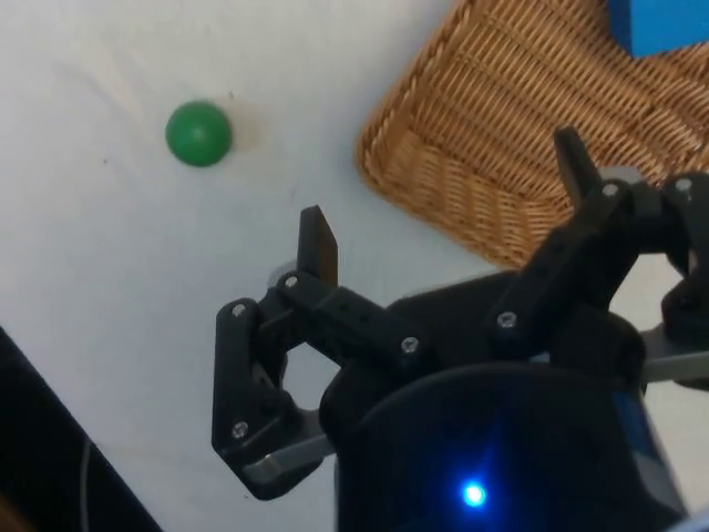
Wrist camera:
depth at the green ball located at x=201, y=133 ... 44.2 centimetres.
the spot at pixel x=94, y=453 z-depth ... 73.1 centimetres.
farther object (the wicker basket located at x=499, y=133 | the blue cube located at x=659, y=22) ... The wicker basket.
